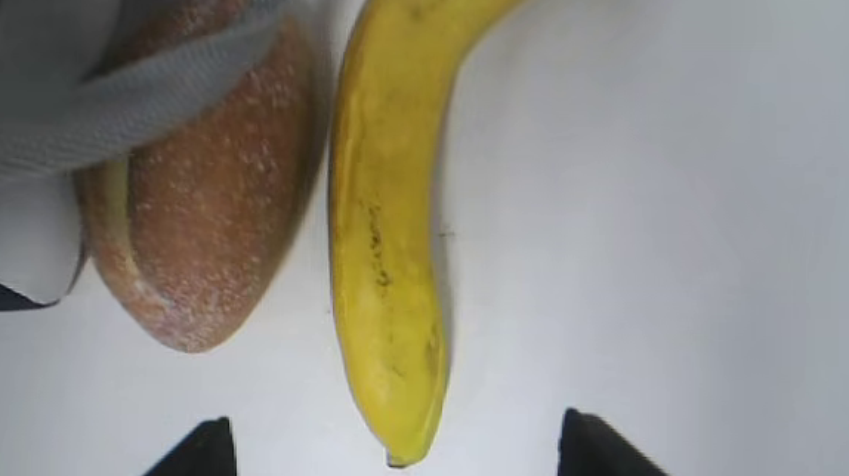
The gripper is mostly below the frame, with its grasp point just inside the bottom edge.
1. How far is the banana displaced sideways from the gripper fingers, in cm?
Approximately 0.8 centimetres right.
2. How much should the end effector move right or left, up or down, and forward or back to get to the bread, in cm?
5.7 centimetres left, 1.3 centimetres up and 10.2 centimetres forward.
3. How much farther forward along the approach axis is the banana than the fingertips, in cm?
About 12.9 centimetres, forward only.
